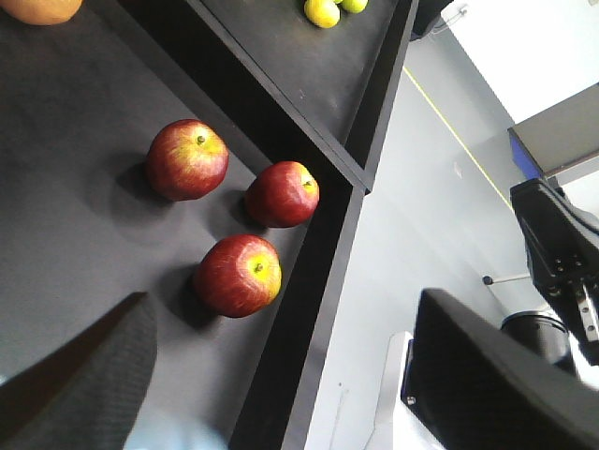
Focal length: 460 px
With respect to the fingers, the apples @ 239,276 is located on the left.
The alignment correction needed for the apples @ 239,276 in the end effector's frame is 1.6 inches to the left and 5.5 inches down.
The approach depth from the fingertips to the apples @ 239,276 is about 10.2 inches.
